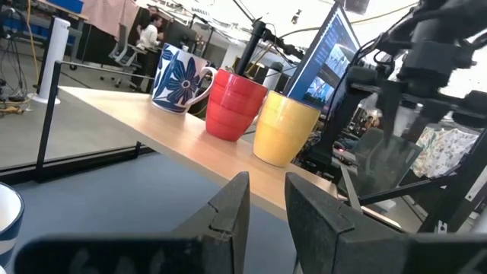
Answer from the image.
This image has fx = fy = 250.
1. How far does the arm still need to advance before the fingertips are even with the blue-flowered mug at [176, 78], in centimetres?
33.5 cm forward.
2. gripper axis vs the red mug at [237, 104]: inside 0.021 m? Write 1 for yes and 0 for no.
0
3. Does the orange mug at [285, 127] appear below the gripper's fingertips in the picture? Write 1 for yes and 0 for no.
0.
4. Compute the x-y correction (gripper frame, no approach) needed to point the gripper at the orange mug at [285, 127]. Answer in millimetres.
Shift 47 mm to the right and 50 mm down.
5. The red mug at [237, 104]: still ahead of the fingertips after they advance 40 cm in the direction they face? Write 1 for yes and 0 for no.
0
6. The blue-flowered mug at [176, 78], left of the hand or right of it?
Left, no doubt.
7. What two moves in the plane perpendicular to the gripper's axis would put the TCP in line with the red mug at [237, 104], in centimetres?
To center the red mug at [237, 104] on the tool axis, the gripper moves 2.5 cm to the left and 2.5 cm down.
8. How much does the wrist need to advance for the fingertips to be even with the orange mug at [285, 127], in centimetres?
24.5 cm in the pointing direction.
